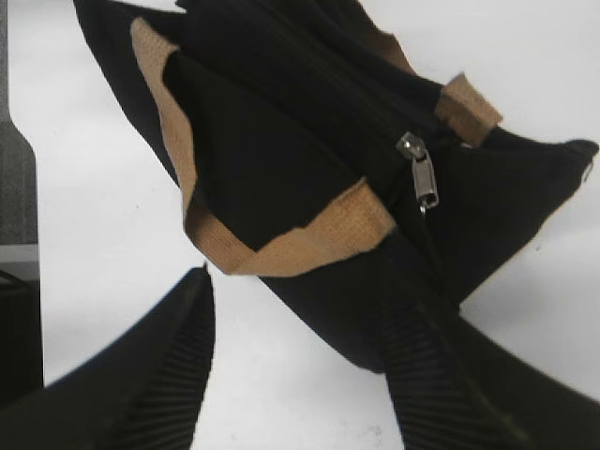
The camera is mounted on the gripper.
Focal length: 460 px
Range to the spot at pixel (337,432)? 309 mm from the camera.
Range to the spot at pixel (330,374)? 320 mm from the camera.
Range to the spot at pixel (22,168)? 1245 mm from the camera.
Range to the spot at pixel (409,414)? 97 mm from the camera.
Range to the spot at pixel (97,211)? 380 mm from the camera.
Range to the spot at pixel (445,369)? 76 mm from the camera.
